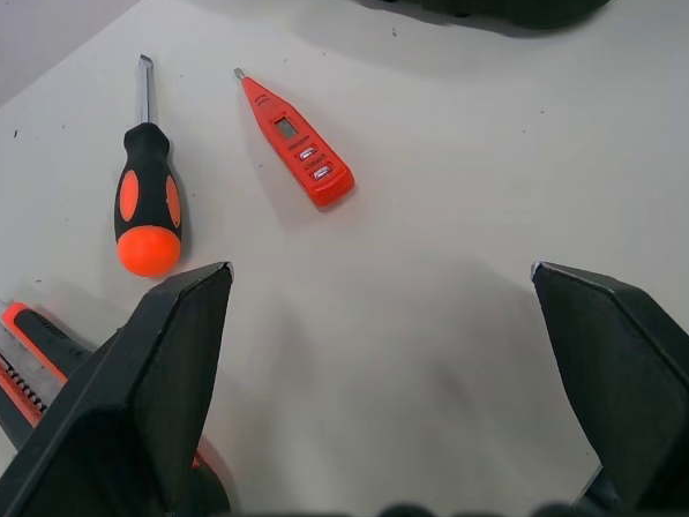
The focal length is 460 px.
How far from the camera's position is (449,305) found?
0.398 feet

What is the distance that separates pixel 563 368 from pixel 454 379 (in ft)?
0.093

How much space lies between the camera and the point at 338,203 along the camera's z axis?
15.5cm

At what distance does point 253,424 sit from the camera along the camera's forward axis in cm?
12.2

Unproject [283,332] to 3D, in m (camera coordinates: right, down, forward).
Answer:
(-0.018, 0.022, 0.134)

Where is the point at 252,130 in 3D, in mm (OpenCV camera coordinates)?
(-39, -53, 190)

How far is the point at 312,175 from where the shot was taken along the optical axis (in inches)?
6.17

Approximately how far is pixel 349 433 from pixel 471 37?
0.152m

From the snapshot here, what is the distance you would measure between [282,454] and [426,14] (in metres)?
0.182

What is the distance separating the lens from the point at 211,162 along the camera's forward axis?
189mm

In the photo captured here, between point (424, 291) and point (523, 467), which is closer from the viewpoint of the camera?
point (523, 467)

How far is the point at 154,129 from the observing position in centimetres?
19.8

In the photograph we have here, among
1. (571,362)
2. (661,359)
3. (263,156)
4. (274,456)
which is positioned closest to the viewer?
(661,359)

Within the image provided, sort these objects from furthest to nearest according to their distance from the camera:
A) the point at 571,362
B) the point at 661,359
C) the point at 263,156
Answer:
the point at 263,156 > the point at 571,362 > the point at 661,359

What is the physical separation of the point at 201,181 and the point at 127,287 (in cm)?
5.0

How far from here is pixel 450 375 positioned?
0.112 meters

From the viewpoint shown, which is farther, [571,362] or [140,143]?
[140,143]

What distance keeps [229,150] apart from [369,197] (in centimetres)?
7.2

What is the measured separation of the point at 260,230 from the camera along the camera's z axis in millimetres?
160

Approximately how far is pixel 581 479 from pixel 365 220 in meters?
0.090

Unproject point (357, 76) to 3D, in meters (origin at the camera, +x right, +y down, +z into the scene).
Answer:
(0.005, -0.075, 0.186)

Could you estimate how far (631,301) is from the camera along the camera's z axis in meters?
0.072

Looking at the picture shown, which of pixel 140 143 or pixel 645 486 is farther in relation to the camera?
pixel 140 143
